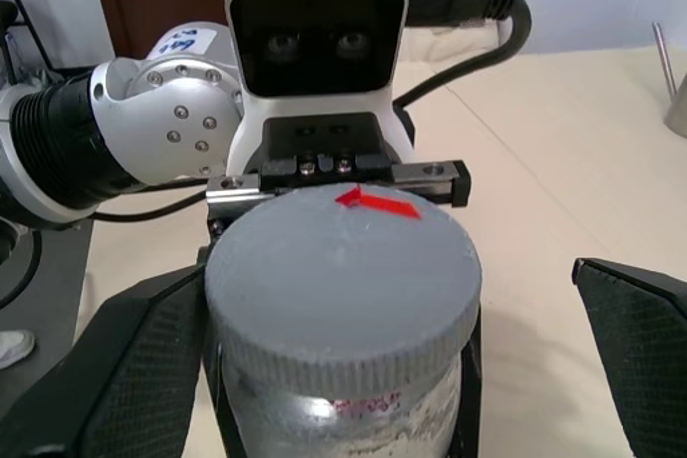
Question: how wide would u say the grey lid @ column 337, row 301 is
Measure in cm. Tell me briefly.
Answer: It's about 4.5 centimeters across.

